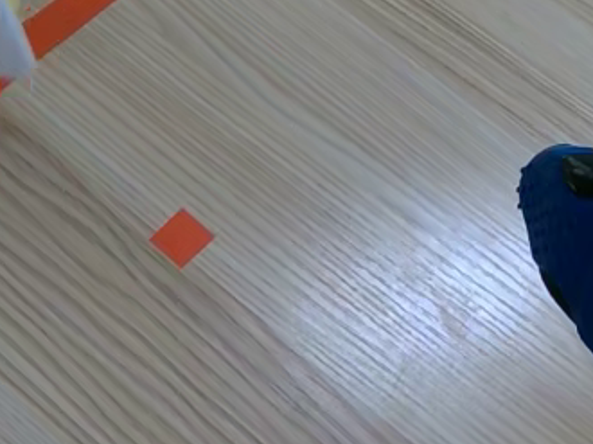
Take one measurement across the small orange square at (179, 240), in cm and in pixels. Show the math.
Real size ≈ 2.0 cm
Endpoints: (165, 255), (198, 222)
Size in pixels = √((198 - 165)² + (255 - 222)²) = 47 px
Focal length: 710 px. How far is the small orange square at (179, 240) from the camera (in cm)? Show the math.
Distance = focal length · real size / size in pixels = 710 · 2.0 / 47 = 30.2 cm
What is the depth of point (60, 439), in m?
0.265
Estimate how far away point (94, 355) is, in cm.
28.0
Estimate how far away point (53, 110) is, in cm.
32.3
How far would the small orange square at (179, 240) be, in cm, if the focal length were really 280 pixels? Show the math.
Distance = focal length · real size / size in pixels = 280 · 2.0 / 47 = 11.9 cm
